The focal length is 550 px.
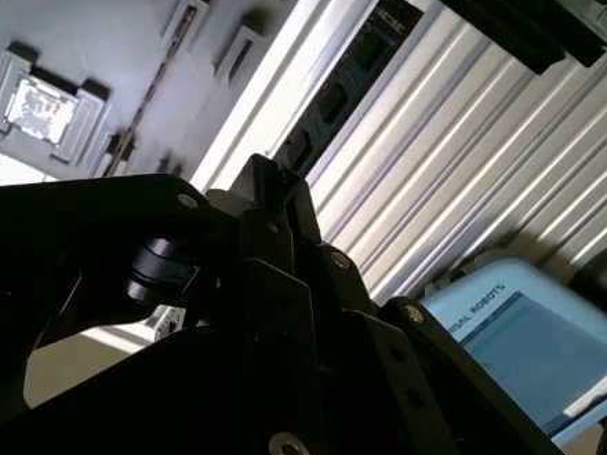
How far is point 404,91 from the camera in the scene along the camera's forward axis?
1.170ft

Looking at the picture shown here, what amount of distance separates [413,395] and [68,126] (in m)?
0.31

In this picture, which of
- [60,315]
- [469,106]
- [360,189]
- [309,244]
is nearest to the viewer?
[60,315]

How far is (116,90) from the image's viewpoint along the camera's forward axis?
32.8cm

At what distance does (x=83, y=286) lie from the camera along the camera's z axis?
0.09 meters

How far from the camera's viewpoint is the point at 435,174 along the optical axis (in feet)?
1.28

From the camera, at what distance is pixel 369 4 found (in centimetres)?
32.5

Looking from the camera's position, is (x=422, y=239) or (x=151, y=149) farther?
(x=422, y=239)

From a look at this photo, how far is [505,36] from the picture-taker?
0.21m

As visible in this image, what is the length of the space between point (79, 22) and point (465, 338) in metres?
0.35

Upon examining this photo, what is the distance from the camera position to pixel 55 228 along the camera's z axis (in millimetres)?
82

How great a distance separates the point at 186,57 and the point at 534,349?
0.34m

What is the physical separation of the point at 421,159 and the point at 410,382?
12.31 inches

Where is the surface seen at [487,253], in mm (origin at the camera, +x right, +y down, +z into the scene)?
(135, 18, 416)

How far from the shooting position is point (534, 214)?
1.377ft

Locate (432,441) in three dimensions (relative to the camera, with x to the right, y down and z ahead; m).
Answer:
(0.017, 0.028, 0.075)

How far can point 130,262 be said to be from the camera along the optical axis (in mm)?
101

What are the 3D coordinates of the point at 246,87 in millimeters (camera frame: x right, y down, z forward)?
(-36, -89, 341)

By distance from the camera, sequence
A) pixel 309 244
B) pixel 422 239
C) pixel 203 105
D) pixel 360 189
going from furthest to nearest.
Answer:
pixel 422 239
pixel 360 189
pixel 203 105
pixel 309 244

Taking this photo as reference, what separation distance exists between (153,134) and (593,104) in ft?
0.96

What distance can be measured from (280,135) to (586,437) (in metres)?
0.62

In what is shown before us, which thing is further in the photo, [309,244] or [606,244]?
[606,244]

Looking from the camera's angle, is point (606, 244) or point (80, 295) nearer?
point (80, 295)
